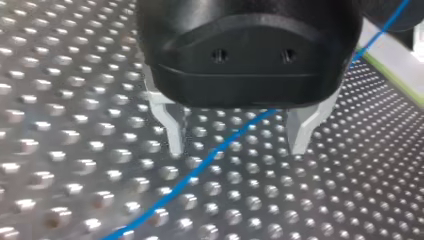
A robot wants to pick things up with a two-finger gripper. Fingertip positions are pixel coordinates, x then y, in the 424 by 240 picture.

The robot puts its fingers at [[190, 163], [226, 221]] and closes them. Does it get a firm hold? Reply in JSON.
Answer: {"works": false, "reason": "slips"}

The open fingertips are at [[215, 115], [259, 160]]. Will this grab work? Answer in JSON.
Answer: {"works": true}

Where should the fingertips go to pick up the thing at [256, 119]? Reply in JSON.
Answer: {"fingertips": [[220, 127], [246, 151]]}

